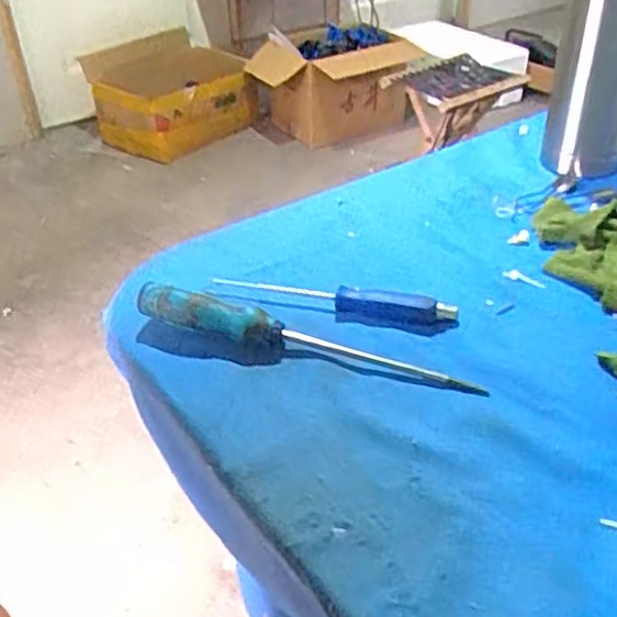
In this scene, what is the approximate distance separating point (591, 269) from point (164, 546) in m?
0.833

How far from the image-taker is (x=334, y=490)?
0.406 metres

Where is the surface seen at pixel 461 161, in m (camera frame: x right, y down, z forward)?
(0.157, -0.150, 0.724)

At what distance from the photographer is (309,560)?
371 mm

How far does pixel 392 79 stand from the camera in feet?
6.464

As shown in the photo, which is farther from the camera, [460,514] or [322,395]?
[322,395]

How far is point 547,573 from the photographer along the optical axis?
36.0cm

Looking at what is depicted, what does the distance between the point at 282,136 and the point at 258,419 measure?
1.916 m

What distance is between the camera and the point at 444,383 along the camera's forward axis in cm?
46.6

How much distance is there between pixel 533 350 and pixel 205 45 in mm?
2261

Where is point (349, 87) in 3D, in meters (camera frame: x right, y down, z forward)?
(0.125, -0.666, 2.137)

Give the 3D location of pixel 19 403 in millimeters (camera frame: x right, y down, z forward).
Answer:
(-544, 179, 1377)

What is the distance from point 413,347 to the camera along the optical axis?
0.506 m

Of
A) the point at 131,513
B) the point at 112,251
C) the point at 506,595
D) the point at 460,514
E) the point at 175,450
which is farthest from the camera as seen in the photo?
the point at 112,251

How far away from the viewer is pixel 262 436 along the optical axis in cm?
44.2

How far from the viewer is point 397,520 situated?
38.9 cm

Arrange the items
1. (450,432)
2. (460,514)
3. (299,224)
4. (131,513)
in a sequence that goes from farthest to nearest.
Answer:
(131,513)
(299,224)
(450,432)
(460,514)

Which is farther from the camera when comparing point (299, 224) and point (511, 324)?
point (299, 224)

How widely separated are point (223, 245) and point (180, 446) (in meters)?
0.190

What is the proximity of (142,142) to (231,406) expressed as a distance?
181.0cm

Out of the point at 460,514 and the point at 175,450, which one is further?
the point at 175,450

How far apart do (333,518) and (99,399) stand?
1.101 metres

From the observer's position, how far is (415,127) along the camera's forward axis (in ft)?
6.557
